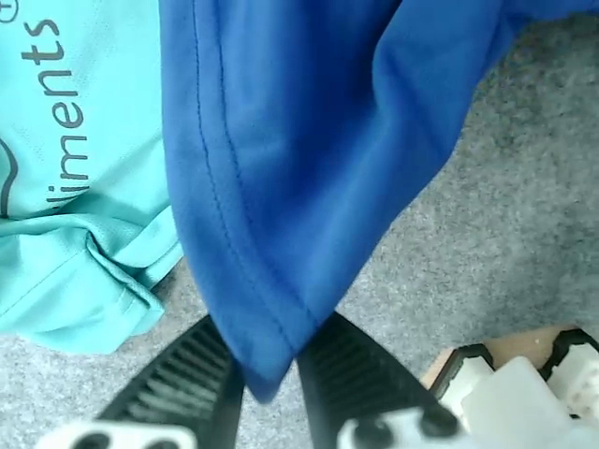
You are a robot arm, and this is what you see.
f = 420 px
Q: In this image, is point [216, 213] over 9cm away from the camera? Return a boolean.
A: True
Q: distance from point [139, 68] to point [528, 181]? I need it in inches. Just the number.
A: 7.0
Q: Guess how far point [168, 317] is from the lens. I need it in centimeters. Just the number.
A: 22.7
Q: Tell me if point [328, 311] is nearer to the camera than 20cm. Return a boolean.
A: True
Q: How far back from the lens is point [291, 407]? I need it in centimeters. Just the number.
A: 24.8
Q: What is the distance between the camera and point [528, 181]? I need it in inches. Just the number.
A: 7.7
